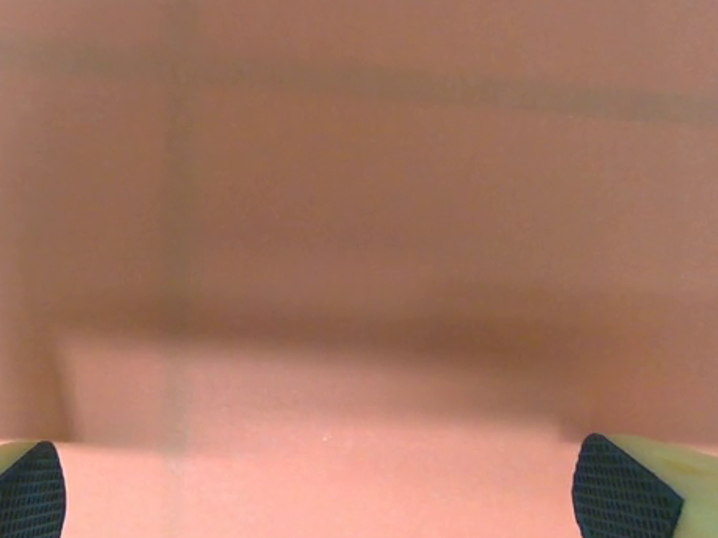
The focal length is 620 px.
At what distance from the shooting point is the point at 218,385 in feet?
0.33

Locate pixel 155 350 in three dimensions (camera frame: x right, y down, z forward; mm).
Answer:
(-32, 13, 97)

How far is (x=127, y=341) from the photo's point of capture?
0.315ft

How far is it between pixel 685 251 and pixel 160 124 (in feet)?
0.26

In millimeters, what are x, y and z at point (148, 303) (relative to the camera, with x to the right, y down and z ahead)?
(-33, 5, 94)

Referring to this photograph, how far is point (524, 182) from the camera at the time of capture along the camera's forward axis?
0.09 m

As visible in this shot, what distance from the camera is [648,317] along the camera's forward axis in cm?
10.0

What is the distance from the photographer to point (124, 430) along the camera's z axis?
0.10 metres

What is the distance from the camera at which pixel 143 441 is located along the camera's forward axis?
0.10 meters

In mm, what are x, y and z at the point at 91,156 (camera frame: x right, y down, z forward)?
(-39, -16, 86)

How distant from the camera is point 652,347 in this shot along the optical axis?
101 mm

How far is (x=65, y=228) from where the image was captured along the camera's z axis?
8.9cm

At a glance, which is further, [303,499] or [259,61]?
[303,499]

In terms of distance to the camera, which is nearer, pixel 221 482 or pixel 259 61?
pixel 259 61

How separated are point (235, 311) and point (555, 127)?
5.4 cm

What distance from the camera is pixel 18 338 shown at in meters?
0.10

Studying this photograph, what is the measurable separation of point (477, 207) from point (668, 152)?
28 millimetres

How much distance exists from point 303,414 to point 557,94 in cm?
6.2

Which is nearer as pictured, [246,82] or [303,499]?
[246,82]

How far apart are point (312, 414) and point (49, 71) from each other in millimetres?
66

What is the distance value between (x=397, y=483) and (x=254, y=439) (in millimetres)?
25
